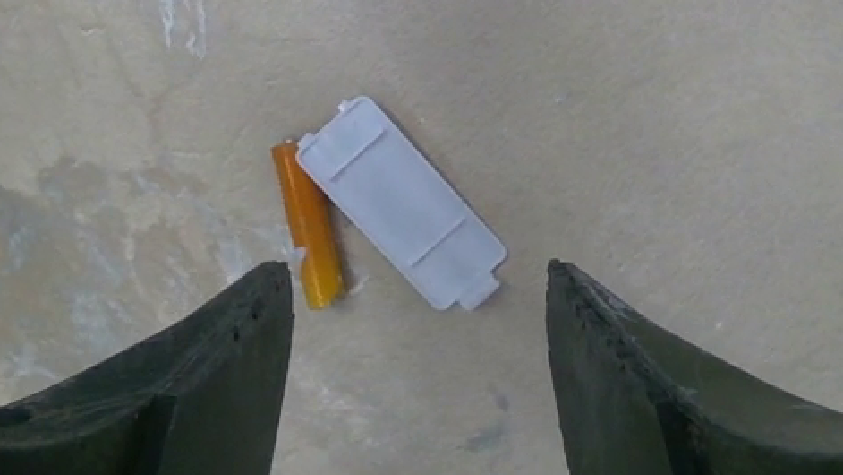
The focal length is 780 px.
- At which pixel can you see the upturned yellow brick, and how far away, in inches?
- There isn't an upturned yellow brick in this view.
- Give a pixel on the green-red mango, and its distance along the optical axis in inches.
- I can't spot any green-red mango.
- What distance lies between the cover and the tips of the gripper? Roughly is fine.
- That's about 2 inches.
